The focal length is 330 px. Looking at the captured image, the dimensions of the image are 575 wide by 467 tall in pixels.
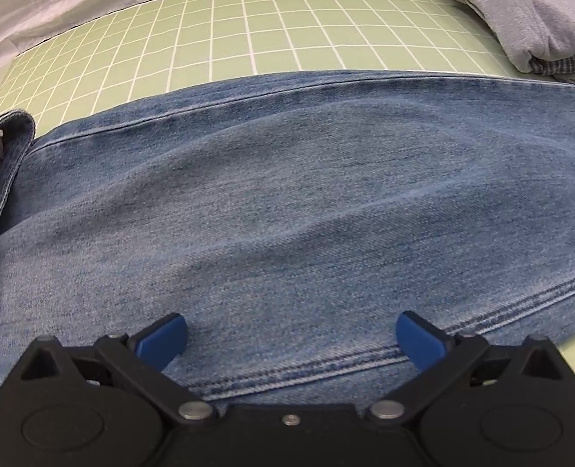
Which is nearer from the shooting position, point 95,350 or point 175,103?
point 95,350

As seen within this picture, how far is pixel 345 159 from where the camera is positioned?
19.2cm

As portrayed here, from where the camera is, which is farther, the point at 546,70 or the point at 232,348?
the point at 546,70

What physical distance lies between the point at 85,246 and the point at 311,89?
18.1 centimetres

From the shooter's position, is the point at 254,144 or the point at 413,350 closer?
the point at 413,350

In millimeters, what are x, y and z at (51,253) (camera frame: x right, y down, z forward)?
(-149, 12, 168)

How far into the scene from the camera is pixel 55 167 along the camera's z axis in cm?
19.6

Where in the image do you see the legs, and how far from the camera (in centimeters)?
(309, 211), 17.8 centimeters

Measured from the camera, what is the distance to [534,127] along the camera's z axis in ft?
0.713

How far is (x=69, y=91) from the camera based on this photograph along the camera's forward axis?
0.267m

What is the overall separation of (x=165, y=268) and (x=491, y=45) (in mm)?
417

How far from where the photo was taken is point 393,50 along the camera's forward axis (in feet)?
0.889

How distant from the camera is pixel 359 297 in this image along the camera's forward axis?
0.156m

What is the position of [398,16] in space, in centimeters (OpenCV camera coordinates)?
(13.0, -25.8, 31.1)

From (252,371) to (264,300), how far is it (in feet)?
0.115

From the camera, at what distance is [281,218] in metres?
0.177

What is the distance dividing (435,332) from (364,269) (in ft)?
0.223

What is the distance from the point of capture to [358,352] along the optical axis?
140 mm
